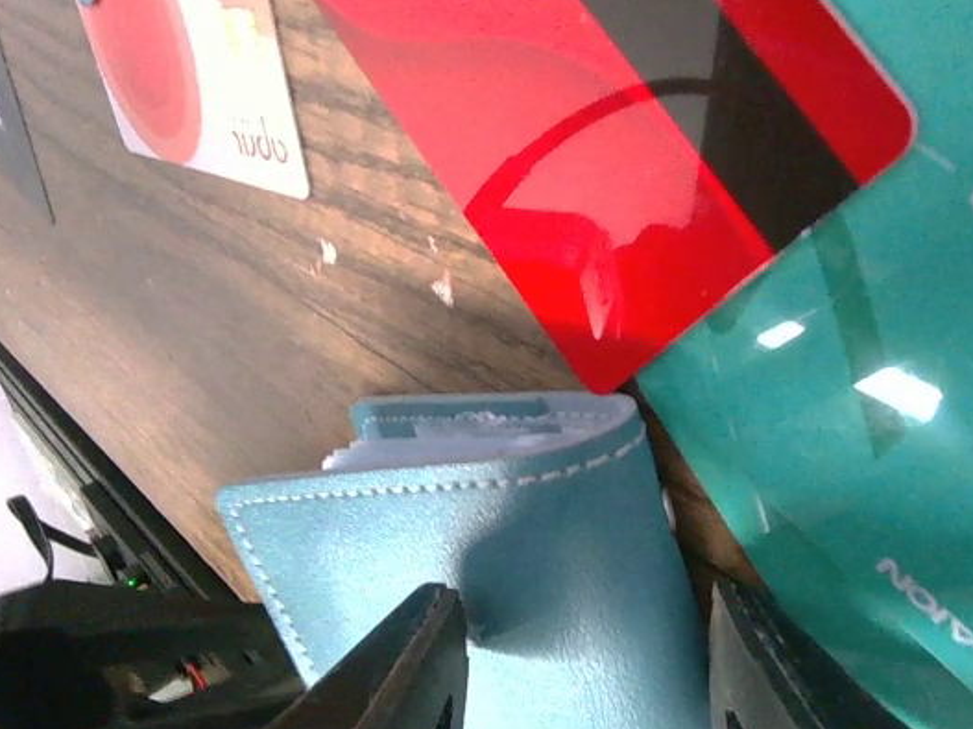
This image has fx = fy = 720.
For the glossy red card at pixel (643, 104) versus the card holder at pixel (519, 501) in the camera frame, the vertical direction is up.
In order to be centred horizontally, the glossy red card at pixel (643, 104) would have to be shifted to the left.
